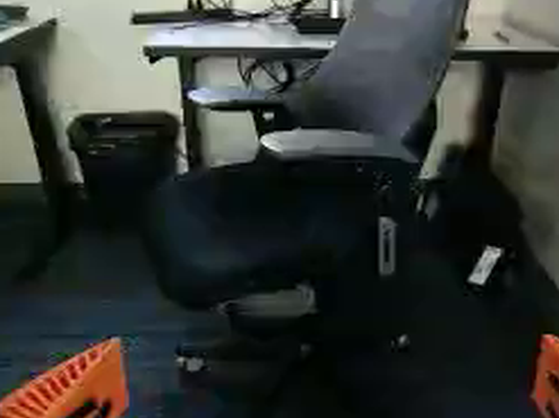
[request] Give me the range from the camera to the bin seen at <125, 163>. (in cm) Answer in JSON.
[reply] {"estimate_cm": 197.5}
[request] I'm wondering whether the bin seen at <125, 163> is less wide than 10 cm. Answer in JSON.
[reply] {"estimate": false}
